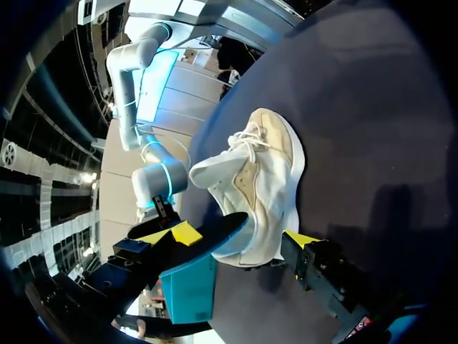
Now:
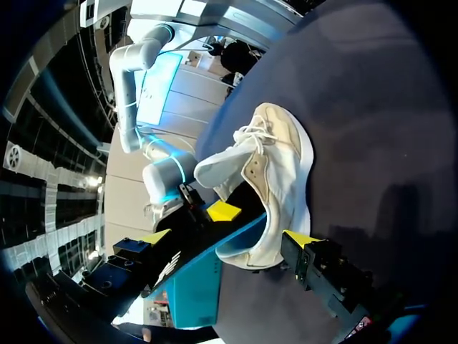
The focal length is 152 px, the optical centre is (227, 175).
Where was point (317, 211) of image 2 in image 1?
[306, 214]
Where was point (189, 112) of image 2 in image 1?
[185, 110]
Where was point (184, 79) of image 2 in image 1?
[180, 76]
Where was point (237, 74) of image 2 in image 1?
[233, 71]
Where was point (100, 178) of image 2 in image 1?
[94, 174]
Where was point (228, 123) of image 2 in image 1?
[223, 124]
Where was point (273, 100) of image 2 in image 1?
[268, 105]
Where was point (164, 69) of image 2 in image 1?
[160, 66]
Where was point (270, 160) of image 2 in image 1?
[260, 168]
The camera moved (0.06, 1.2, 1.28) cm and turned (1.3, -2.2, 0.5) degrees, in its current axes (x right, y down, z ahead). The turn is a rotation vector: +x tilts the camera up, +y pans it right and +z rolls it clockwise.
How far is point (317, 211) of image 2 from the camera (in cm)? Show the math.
In image 1: (306, 214)
Lens distortion: too large to triangulate
Depth by eye ≈ 18.3 cm
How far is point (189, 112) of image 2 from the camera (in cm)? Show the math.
In image 1: (185, 110)
Lens distortion: too large to triangulate
Depth by eye ≈ 234.5 cm
